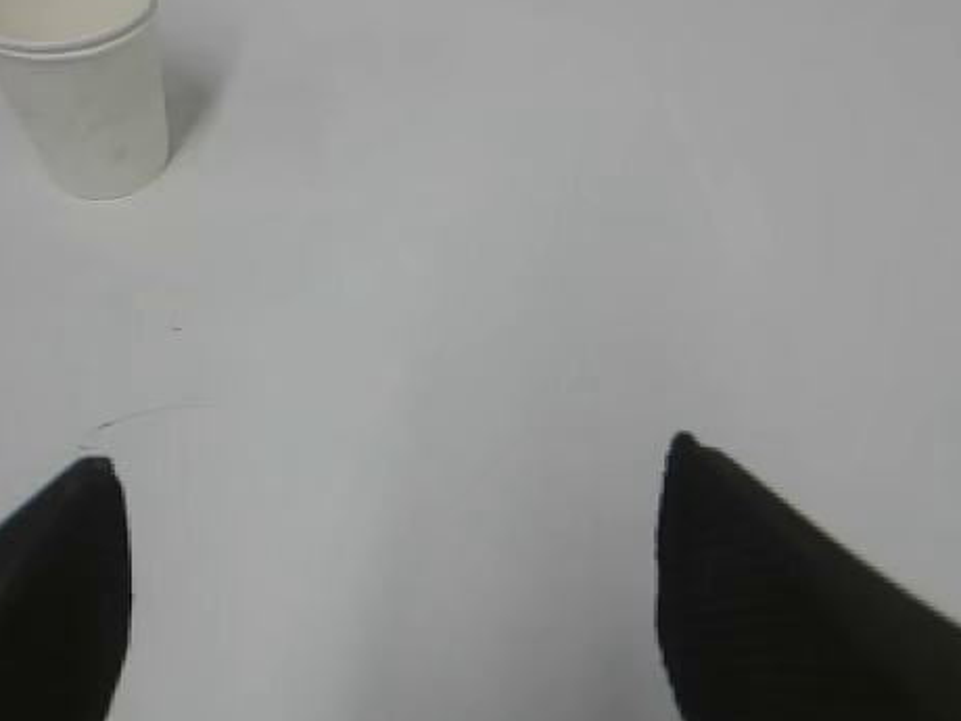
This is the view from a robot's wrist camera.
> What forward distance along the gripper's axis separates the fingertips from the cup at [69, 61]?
The cup at [69, 61]: 27 cm.
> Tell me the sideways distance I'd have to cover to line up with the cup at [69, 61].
Probably 11 cm left.
